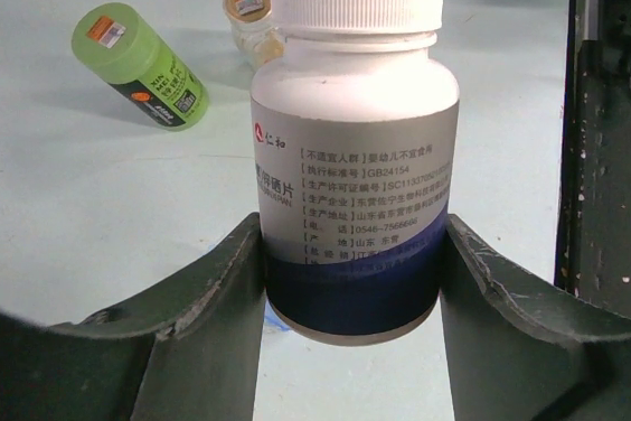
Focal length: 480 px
[request] Let me check the distance from the white plastic pill bottle at (356, 99) to the lime-green tube at (119, 46).
a: 73.6 cm
b: 27.7 cm
c: 17.0 cm
d: 45.2 cm
[reply] b
[request] What's the biggest dimension of the lime-green tube?
a: 11.0 cm
b: 7.2 cm
[reply] a
[request] The lime-green tube width?
a: 4.7 cm
b: 1.6 cm
c: 2.7 cm
d: 0.9 cm
[reply] a
